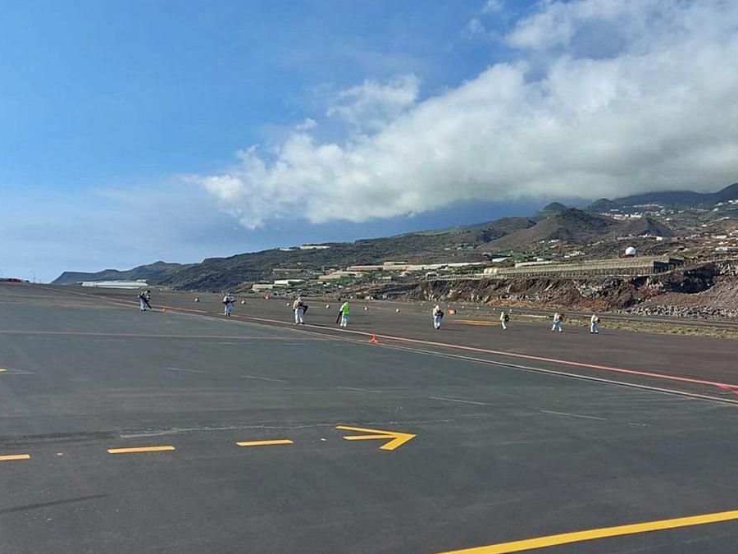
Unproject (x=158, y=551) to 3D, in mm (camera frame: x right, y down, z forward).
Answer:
(-1634, 2144, 5037)

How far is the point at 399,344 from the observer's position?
28262mm

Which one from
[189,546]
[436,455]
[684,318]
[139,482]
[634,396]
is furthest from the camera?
[684,318]

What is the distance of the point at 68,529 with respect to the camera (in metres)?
5.41

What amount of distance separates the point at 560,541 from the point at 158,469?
4395 millimetres

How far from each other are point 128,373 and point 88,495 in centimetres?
924

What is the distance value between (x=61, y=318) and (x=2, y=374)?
23.4 metres

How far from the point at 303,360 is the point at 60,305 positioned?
38.5 meters

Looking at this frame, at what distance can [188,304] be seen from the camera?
72.6 meters

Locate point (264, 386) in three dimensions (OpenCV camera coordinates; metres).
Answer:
(-2.22, 2.35, 13.68)

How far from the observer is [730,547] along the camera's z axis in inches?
210

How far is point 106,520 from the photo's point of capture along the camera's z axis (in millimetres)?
5626

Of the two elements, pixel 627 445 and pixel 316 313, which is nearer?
pixel 627 445

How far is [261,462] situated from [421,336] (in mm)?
25798

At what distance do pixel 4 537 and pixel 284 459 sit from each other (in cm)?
324

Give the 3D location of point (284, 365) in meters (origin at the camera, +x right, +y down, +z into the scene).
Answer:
(-2.36, 2.48, 17.88)

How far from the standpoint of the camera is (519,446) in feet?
28.8

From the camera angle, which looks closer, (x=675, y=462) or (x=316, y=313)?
(x=675, y=462)

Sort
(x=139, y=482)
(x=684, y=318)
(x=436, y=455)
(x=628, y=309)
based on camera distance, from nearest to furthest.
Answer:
1. (x=139, y=482)
2. (x=436, y=455)
3. (x=684, y=318)
4. (x=628, y=309)

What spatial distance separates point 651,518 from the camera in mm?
6001

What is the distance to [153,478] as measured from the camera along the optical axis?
271 inches

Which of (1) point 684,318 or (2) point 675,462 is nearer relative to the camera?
(2) point 675,462

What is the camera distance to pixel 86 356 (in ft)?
59.8
